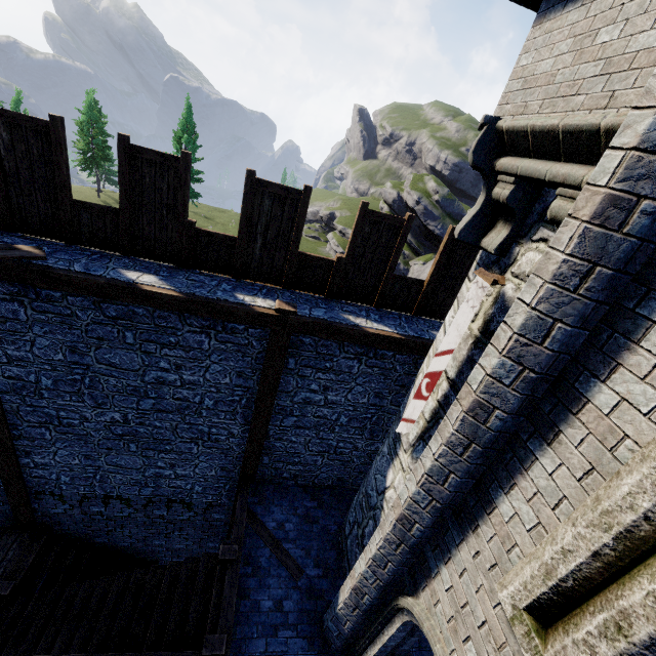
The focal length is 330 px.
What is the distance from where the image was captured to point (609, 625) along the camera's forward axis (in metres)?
2.17

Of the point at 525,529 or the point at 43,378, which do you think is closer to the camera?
the point at 525,529

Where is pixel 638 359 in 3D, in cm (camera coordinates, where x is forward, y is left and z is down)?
(241, -228, 23)

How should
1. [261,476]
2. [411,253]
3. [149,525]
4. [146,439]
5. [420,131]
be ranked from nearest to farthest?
[146,439] < [261,476] < [149,525] < [411,253] < [420,131]

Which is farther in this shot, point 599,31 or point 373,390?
point 373,390

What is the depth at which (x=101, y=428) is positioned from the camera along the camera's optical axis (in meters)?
7.05

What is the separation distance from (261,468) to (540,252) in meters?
7.50

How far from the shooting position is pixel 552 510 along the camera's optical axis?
9.27 feet

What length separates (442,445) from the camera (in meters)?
3.59

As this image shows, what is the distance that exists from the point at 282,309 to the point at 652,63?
4.96 m

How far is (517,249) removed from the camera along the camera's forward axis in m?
3.87

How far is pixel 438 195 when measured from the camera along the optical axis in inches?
1946

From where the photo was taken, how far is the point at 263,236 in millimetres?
6254

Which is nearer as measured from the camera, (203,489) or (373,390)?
(373,390)

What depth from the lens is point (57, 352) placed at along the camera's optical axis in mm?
6004

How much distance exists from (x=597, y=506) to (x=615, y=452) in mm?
421

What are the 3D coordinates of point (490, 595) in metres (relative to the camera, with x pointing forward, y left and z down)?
(3.29, -1.63, 2.68)

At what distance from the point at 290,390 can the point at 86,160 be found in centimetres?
5664

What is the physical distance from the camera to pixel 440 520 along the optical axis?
3.97 metres

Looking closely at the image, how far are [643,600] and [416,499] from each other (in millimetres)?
2178

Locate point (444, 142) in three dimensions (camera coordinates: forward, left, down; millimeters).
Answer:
(68938, -24451, -38885)

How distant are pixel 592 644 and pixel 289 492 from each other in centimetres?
707

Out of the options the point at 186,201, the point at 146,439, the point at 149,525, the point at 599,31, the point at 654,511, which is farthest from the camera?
the point at 149,525
